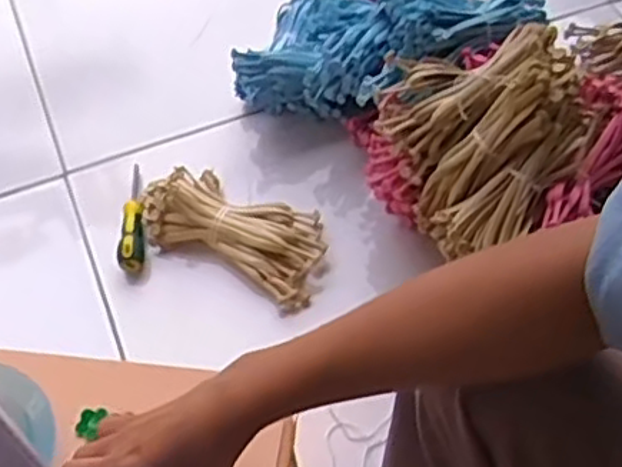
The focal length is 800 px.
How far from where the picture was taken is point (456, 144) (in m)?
0.80

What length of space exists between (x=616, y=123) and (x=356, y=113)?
0.29 meters

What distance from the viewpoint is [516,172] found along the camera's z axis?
78.7 cm

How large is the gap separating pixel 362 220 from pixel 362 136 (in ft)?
0.48

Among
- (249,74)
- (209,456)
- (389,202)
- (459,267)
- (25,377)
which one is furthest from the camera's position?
(249,74)

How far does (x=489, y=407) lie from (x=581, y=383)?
4.7 centimetres

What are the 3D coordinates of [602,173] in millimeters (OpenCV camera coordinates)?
(307, -63, 833)

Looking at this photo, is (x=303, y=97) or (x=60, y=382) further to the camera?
(x=303, y=97)

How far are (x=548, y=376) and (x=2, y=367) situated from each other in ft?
1.20

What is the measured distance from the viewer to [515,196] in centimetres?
78.1

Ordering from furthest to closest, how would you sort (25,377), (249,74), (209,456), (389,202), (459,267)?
(249,74), (389,202), (25,377), (209,456), (459,267)

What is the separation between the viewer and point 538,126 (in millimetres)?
765

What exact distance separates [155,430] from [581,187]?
1.666ft

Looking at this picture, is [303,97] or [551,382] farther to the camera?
[303,97]

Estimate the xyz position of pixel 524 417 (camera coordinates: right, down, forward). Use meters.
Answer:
(0.109, 0.095, 0.399)

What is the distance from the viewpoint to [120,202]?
0.96 m

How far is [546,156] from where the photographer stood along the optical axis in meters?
0.77

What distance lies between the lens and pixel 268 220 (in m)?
0.88

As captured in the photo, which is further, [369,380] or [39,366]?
[39,366]

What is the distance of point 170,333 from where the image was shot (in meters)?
0.90

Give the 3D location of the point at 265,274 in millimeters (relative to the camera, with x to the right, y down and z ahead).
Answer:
(-49, 46, 867)

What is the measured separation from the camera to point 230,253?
883 mm

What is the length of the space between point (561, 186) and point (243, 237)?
0.34m
